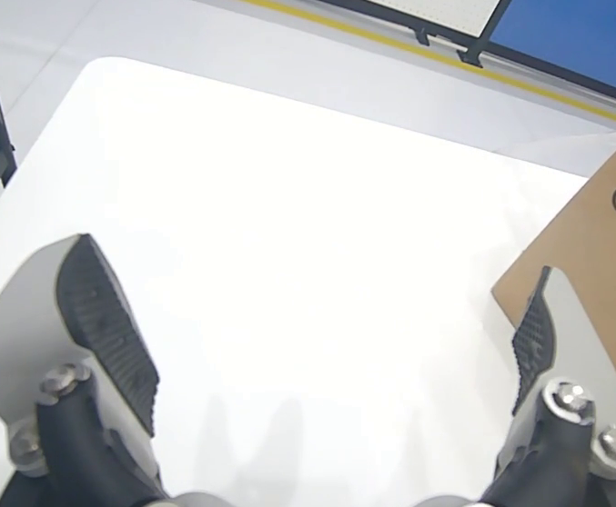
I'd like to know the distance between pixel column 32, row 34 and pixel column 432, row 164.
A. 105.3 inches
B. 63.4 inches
B. 63.4 inches
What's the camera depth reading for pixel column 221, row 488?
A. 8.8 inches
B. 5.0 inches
A. 8.8 inches
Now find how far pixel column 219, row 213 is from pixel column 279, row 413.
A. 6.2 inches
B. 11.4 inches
A. 6.2 inches
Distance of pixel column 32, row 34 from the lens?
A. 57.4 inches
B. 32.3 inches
A. 57.4 inches
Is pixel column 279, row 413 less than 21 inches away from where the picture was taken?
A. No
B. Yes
B. Yes
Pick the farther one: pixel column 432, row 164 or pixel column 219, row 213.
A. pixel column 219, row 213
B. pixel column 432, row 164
B. pixel column 432, row 164
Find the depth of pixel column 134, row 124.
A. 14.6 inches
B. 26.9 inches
A. 14.6 inches
